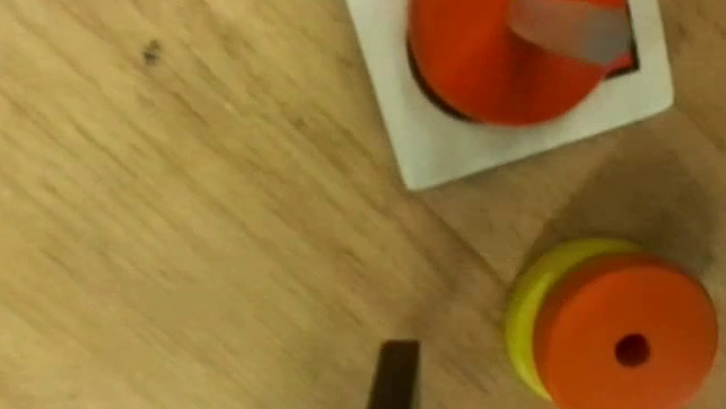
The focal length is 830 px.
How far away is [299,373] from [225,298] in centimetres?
2.2

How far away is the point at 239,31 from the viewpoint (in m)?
0.157

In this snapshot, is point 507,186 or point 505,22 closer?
point 505,22

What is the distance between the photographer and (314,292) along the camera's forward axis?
0.556 ft

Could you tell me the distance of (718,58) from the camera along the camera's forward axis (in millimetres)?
161

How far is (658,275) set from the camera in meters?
0.150

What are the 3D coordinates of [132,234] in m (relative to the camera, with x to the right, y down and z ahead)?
(-0.043, 0.006, 0.165)

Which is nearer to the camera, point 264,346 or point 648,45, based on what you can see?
point 648,45

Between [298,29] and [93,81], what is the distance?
38 millimetres

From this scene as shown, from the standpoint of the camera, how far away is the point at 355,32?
158 millimetres

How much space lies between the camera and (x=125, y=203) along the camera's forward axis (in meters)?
0.164

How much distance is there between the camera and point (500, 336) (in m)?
0.174

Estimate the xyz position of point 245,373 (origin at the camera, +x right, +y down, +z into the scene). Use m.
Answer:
(-0.024, 0.035, 0.173)

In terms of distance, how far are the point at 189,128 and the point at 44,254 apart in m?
0.037

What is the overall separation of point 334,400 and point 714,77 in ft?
0.338

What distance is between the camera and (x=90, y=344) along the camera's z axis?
0.170 meters
